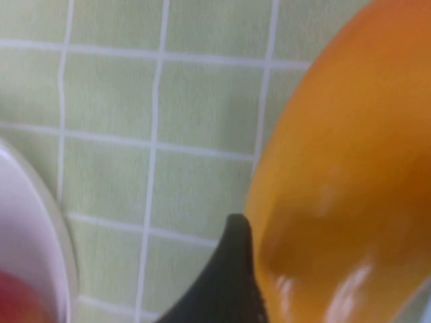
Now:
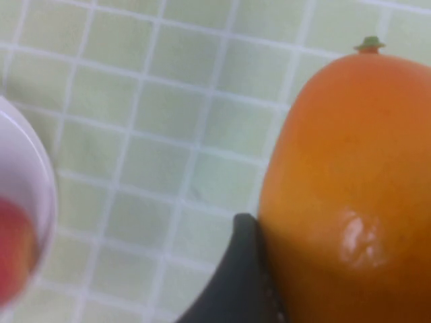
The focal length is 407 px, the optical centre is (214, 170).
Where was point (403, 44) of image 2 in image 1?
out of view
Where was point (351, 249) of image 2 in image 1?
moved
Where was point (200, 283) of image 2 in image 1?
out of view
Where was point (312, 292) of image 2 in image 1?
moved
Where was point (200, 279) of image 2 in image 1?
out of view
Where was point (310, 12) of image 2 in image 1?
out of view
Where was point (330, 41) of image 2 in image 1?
out of view
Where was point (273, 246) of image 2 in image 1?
on the gripper
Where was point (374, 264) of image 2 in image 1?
moved
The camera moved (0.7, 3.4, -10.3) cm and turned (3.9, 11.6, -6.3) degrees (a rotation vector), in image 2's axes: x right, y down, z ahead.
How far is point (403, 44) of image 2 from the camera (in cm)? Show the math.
Match in image 1: out of view, so can't triangulate
Depth by eye ≈ 30.0 cm
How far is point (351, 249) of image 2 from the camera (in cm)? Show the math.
Match in image 1: it moved, so can't triangulate
Depth by eye ≈ 8.6 cm
